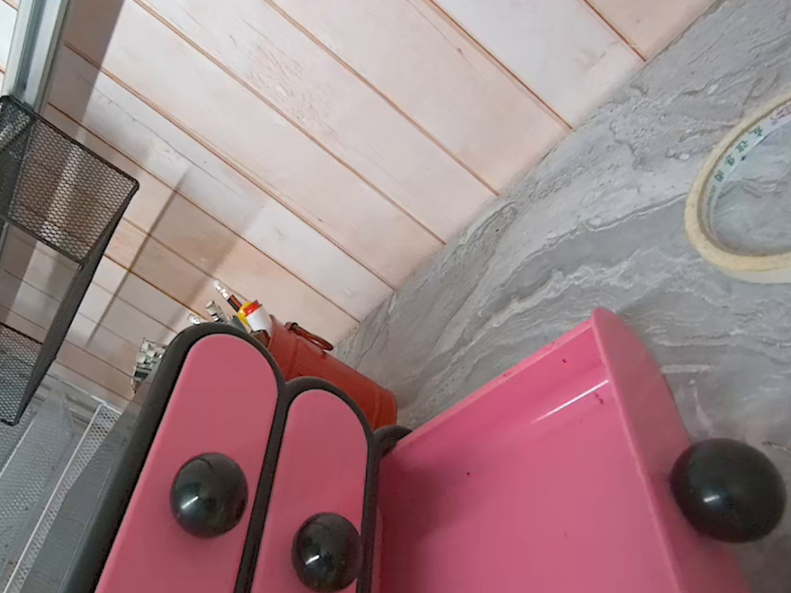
### Quick check: width of the black knob at [207, 490]?
1.2in.

### What's the range from the camera to the black knob at [207, 490]?
8.7in.

